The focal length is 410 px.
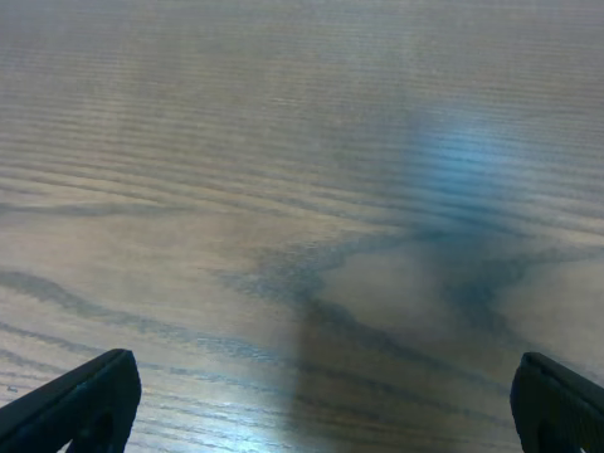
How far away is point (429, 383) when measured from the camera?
185 millimetres

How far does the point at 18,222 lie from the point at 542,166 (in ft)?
0.994

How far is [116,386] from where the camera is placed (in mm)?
89

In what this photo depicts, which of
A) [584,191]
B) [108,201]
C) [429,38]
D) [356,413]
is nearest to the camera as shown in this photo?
[356,413]

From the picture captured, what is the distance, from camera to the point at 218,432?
0.188 meters

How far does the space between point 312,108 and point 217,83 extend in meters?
0.068

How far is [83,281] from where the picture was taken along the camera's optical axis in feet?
0.743

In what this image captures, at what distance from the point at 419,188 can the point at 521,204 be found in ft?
0.179

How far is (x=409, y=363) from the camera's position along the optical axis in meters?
0.190

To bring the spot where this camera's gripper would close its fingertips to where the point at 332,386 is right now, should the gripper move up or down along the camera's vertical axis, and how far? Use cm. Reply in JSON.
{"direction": "down", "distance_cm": 4.1}

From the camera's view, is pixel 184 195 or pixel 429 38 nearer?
pixel 184 195

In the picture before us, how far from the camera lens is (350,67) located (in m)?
0.263

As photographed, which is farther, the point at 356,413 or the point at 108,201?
the point at 108,201

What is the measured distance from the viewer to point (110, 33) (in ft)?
0.985

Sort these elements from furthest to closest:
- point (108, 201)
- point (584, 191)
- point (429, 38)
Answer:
point (429, 38) > point (108, 201) > point (584, 191)

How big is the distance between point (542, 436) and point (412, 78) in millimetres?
221

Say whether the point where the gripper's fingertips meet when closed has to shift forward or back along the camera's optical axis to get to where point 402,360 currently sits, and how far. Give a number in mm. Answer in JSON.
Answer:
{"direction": "forward", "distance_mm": 95}

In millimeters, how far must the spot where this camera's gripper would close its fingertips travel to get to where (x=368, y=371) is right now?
105

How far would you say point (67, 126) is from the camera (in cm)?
27.0

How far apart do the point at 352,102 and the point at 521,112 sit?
0.100 metres

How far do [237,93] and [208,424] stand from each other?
0.630 ft

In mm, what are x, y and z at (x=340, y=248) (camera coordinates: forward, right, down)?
(216, 21, 12)

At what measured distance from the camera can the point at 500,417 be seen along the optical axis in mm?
176

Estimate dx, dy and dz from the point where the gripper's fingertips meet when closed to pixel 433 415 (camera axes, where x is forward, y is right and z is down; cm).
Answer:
(8.4, 5.5, 5.1)

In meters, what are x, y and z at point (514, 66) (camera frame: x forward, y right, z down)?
(0.248, 0.133, -0.101)

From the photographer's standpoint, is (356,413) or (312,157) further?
(312,157)

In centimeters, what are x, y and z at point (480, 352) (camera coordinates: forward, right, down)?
(18.7, 8.4, 5.9)
